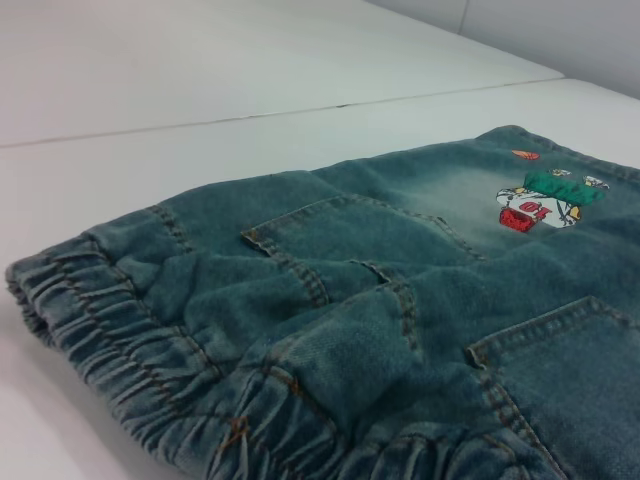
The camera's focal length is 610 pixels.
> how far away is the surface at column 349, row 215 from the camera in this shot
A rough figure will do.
40 cm.
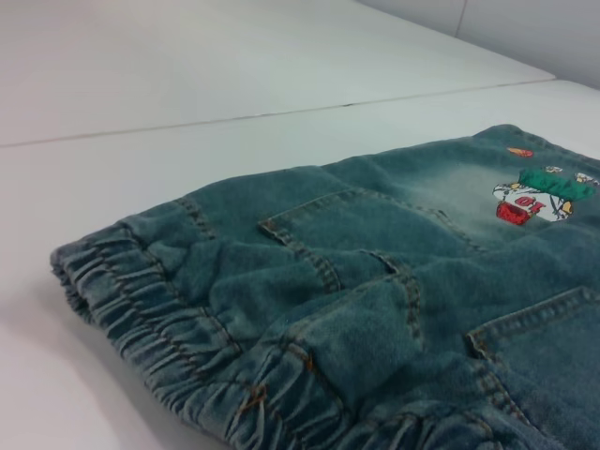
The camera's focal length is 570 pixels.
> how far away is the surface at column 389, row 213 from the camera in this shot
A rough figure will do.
40 cm.
